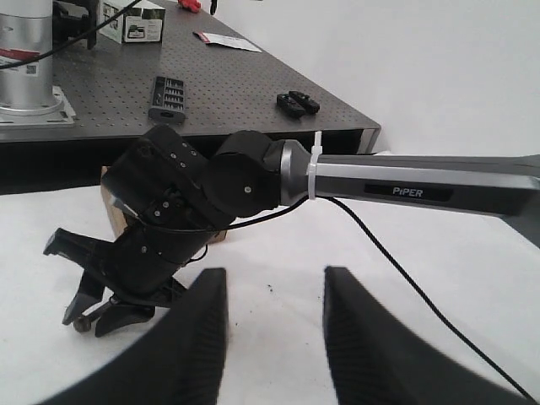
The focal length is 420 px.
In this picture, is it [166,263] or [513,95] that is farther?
[513,95]

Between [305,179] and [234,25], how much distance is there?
146.7cm

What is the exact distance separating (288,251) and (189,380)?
0.581 meters

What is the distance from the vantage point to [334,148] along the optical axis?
1048mm

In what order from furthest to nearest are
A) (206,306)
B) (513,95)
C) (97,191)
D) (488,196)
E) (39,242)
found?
(513,95) > (97,191) > (39,242) > (488,196) > (206,306)

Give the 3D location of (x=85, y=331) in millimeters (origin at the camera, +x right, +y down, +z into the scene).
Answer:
(-195, 155, 444)

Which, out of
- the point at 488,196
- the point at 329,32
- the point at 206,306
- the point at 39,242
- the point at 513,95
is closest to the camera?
the point at 206,306

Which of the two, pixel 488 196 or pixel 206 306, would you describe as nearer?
pixel 206 306

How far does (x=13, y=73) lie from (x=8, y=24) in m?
0.072

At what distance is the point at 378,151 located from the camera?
113.3 cm

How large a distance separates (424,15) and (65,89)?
2.602 ft

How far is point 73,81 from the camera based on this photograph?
861mm

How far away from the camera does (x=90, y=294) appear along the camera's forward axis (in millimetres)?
396

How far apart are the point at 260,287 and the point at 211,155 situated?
1.150 feet

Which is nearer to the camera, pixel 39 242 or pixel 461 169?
pixel 461 169

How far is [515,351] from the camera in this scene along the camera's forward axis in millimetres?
580

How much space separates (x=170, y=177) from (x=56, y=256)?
0.884ft

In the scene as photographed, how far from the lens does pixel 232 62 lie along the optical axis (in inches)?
50.49

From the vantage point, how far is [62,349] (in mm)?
422

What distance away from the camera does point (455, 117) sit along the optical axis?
936 mm

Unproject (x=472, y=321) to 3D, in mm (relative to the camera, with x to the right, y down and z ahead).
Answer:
(294, 200, 611)

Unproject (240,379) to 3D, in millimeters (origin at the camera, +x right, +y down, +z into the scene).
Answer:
(-31, 205, 442)

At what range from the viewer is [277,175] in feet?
1.119
